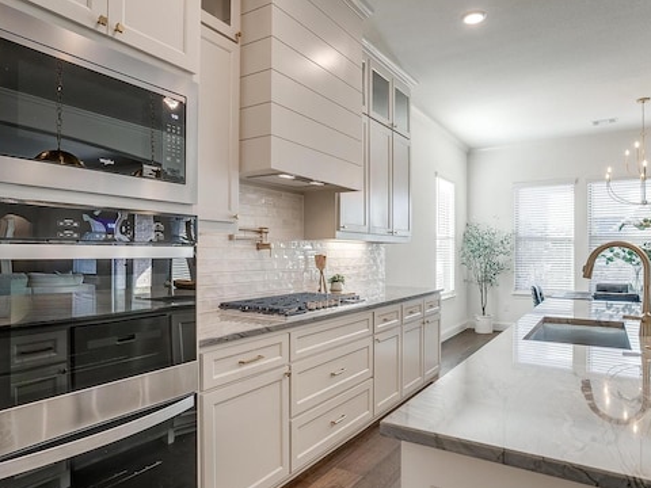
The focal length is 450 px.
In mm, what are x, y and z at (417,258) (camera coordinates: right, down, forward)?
(1127, 178, 5440)

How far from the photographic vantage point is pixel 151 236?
1617 mm

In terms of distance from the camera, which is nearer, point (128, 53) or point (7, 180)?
point (7, 180)

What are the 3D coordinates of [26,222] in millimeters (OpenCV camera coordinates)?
(-845, -58, 1282)

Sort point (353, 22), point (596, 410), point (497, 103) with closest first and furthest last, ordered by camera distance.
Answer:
point (596, 410) < point (353, 22) < point (497, 103)

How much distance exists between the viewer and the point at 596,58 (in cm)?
389

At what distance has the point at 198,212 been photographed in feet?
7.13

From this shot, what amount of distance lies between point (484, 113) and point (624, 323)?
4.05 metres

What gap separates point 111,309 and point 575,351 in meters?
1.53

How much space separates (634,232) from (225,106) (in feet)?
20.5

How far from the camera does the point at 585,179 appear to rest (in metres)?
6.52

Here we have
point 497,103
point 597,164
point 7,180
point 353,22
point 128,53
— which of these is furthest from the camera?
point 597,164

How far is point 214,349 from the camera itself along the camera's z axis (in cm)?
188

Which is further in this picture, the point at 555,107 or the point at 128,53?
the point at 555,107

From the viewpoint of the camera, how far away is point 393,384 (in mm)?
3401

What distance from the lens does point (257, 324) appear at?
2168 millimetres

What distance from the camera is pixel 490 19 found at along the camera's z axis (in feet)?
10.6

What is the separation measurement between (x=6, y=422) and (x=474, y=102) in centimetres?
510

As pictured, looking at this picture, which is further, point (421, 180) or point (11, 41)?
point (421, 180)

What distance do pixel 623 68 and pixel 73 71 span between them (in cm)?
456

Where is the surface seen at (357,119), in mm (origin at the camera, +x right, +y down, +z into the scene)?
(226, -873, 3155)

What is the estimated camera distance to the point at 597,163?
6448 mm

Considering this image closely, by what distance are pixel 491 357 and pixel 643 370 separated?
39 centimetres
